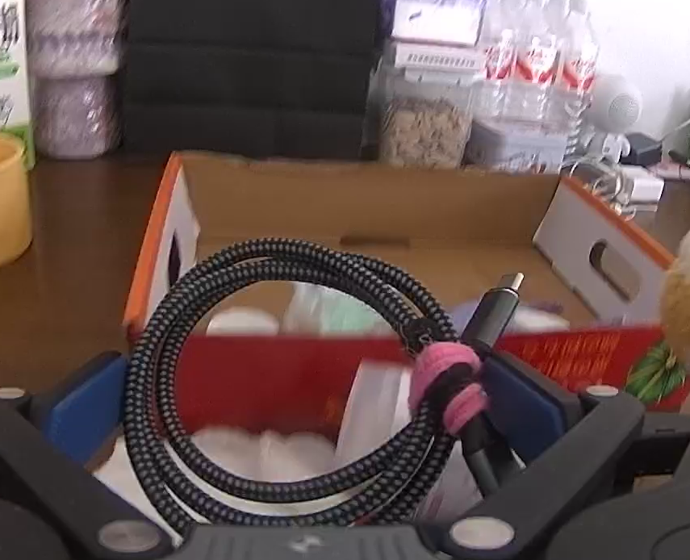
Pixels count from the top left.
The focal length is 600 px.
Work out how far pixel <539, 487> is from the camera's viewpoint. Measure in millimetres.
73 mm

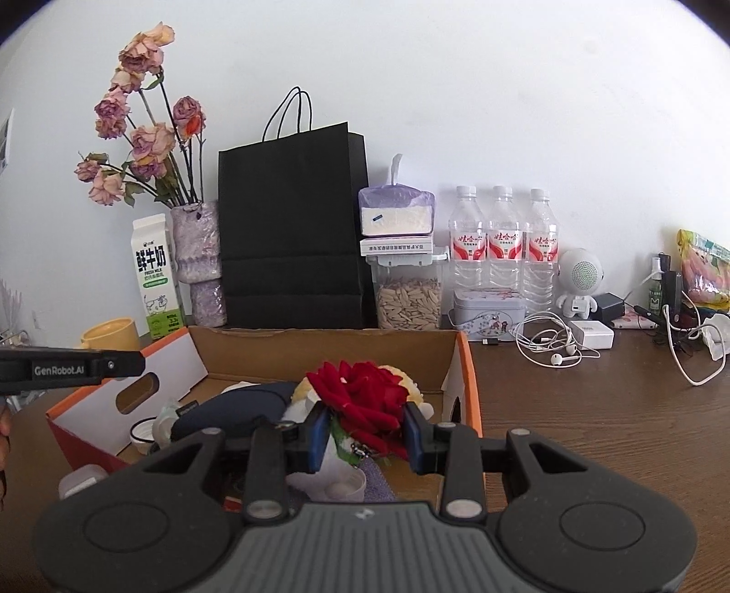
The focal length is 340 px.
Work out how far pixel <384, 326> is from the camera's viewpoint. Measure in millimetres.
515 mm

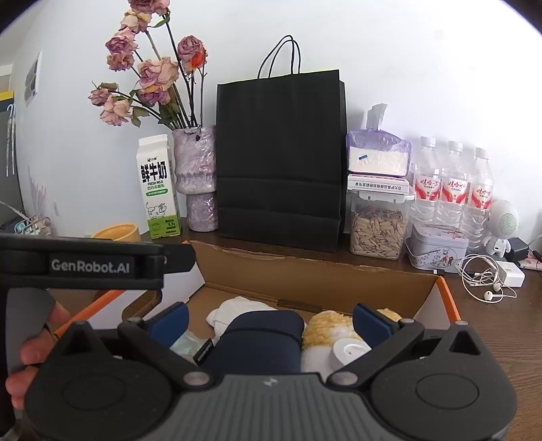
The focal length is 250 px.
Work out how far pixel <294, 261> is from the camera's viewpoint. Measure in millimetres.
289 mm

